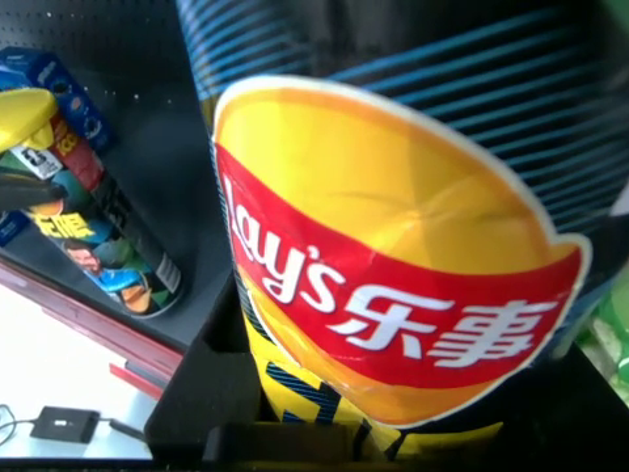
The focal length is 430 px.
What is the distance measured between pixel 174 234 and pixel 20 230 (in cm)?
20.7

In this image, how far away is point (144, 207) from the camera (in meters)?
0.518

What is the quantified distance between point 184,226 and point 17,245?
217 millimetres

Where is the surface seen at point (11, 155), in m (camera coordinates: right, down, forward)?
(-0.198, -0.053, 0.289)

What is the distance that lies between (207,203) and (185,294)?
114mm

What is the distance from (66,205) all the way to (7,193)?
0.119ft

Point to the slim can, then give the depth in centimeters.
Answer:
[70, 199], 31.9 centimeters

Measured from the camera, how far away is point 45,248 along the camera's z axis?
1.702 ft

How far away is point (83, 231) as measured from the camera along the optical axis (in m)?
0.339

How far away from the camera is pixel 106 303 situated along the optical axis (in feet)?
1.494

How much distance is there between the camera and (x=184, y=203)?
508 mm

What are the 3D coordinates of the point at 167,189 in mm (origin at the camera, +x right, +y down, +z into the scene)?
(-178, -57, 526)

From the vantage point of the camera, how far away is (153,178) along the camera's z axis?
0.541 meters

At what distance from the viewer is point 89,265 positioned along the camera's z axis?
36.2 cm

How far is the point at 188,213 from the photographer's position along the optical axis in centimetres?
49.9
